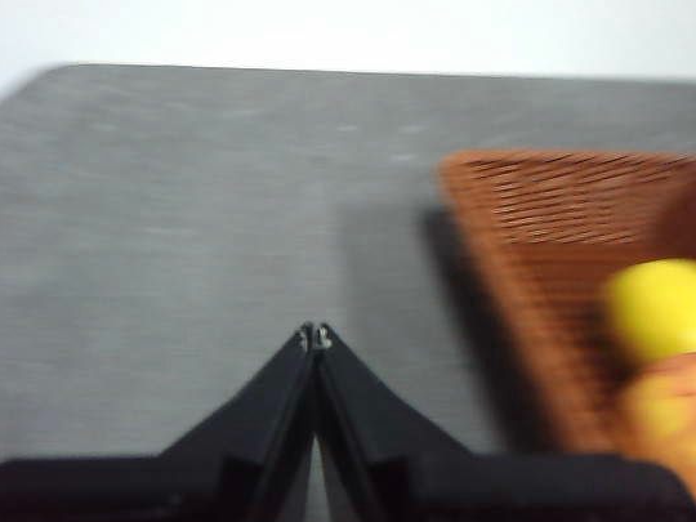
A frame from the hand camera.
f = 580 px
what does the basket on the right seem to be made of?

it looks like woven wicker, or plastic made to look like it.

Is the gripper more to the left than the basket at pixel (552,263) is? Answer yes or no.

yes

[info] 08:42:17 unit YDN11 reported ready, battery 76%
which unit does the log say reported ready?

the log says unit YDN11 reported ready.

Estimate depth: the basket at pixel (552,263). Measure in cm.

About 37.6 cm.

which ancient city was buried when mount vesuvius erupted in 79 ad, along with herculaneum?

pompeii

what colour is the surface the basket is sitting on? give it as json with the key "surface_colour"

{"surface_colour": "grey"}

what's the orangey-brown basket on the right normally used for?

holding or carrying things

